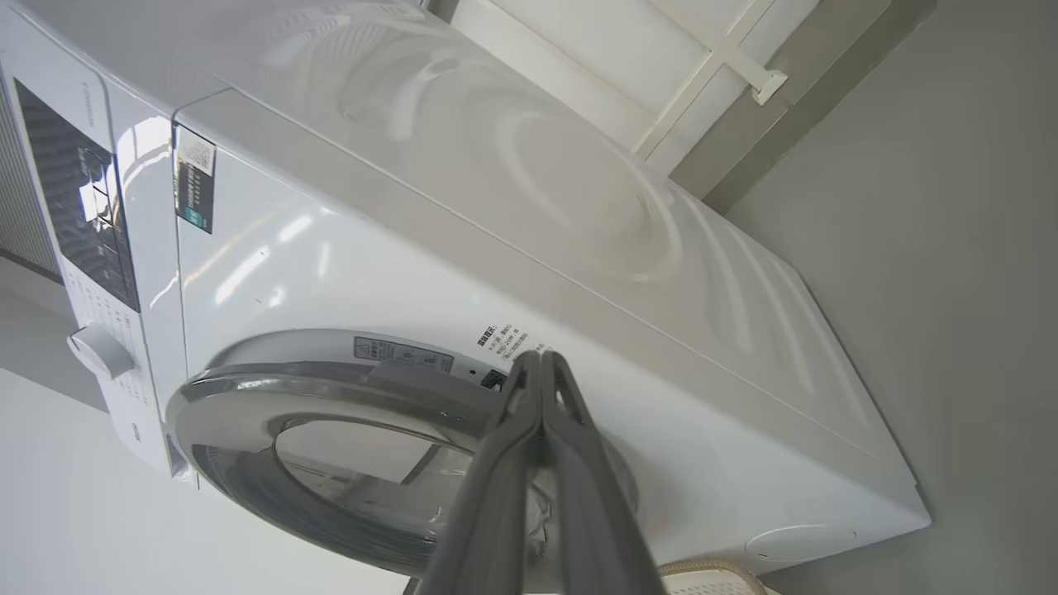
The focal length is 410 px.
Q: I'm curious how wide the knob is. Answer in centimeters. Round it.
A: 5 cm
